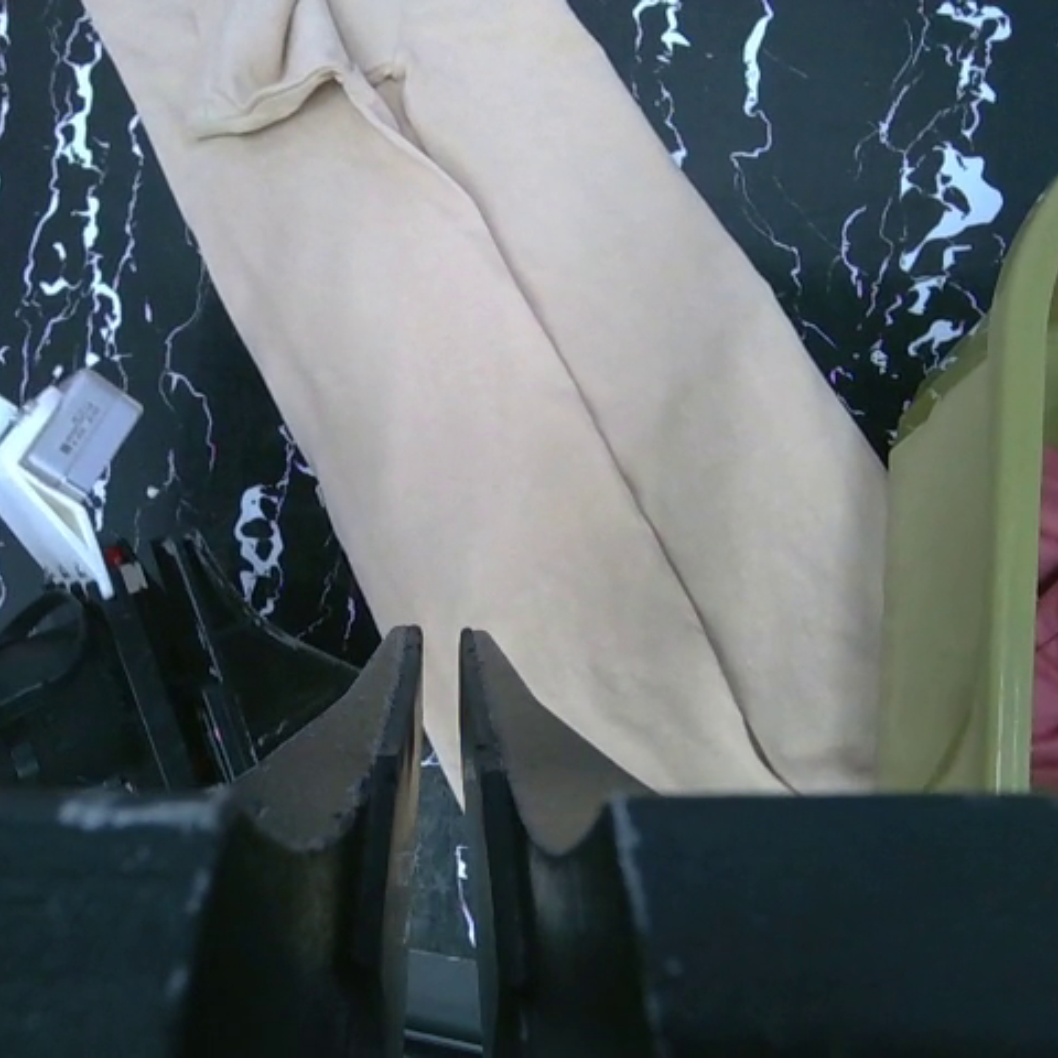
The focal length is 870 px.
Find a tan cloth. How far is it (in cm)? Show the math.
Position in the image: (558, 408)
Edge pixels: (315, 468), (745, 264)
Apparent span = sqrt((745 - 315)^2 + (468 - 264)^2) = 476 px
Real span: about 21.5 cm
Distance from the camera = focal length * real span / apparent span = 870 * 21.5 / 476 = 39.3 cm
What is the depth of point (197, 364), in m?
0.44
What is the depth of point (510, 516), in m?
0.39
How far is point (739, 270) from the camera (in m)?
0.38
